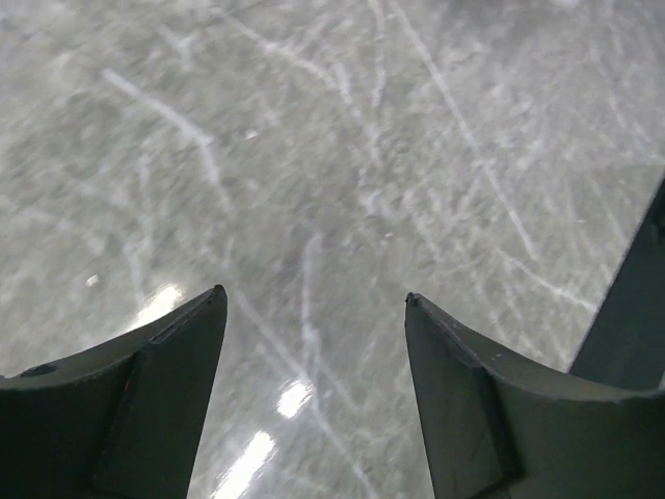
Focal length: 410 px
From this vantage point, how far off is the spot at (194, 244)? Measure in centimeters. 34.2 centimeters
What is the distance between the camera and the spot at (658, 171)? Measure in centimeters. 51.4 centimeters
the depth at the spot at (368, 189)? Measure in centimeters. 39.3 centimeters
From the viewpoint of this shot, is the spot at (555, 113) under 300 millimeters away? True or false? False
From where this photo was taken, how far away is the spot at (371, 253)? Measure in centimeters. 38.7 centimeters
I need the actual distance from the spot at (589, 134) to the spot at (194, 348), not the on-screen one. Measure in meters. 0.537 meters
